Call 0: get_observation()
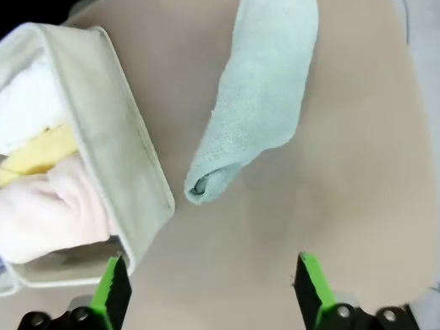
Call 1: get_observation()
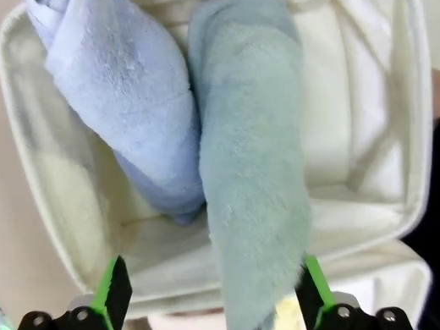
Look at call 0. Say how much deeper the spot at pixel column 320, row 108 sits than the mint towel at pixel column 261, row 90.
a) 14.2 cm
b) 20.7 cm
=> a
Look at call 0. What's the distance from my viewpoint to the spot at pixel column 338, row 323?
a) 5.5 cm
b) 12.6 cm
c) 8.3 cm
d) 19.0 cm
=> c
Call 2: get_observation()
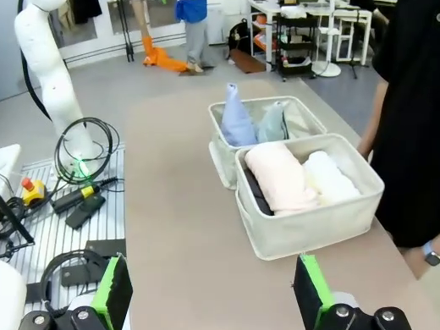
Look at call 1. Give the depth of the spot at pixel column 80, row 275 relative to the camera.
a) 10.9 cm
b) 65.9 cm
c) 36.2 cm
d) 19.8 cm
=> d
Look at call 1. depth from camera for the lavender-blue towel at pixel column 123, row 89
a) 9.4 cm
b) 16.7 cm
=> b
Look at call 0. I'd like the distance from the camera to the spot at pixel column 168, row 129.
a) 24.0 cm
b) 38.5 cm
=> b
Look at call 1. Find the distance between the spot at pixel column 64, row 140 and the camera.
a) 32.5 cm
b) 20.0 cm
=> b
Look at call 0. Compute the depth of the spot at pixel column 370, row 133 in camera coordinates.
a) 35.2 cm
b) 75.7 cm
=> a
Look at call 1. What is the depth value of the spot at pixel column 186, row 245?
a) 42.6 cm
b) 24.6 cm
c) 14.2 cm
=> b
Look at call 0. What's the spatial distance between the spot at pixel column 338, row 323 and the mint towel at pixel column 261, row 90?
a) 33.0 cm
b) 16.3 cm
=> b
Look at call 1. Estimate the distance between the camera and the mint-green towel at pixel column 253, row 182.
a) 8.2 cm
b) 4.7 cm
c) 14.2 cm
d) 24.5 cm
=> c
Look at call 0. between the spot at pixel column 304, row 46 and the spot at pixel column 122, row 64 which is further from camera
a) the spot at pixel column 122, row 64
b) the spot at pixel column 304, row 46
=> a
